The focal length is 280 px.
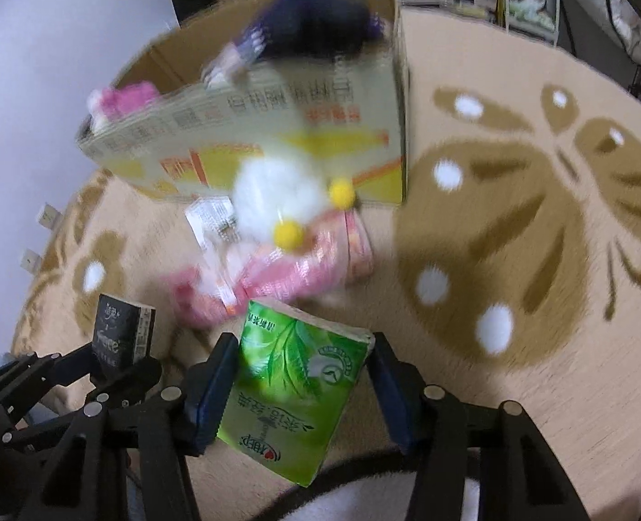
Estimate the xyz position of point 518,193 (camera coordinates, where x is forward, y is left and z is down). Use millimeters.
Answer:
(152, -134, -46)

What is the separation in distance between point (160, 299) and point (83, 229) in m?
0.246

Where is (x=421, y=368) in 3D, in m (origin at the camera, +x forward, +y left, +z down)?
(0.137, -0.055, 0.057)

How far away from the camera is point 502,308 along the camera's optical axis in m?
0.135

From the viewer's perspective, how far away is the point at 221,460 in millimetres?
139

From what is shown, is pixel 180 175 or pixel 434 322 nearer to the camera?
pixel 434 322

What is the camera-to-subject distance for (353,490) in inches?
4.67

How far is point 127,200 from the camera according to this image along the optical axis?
262 mm

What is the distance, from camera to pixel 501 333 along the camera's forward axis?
0.130 m

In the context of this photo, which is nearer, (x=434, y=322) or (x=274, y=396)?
(x=274, y=396)

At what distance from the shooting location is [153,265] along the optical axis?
212 mm

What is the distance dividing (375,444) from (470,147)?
0.203 meters

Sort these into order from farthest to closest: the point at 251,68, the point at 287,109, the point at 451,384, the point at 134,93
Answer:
the point at 134,93 > the point at 451,384 > the point at 287,109 > the point at 251,68

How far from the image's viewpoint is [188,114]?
114mm

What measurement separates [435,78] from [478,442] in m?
0.277

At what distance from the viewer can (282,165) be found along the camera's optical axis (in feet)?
0.470

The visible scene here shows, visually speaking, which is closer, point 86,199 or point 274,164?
point 274,164

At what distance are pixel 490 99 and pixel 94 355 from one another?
366 mm

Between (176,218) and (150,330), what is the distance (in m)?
0.119

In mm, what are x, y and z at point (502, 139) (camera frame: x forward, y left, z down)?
(168, -141, -93)

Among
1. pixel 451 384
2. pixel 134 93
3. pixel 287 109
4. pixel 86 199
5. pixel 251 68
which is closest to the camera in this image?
pixel 251 68

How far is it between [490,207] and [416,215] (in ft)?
0.169

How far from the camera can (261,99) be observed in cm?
10.4
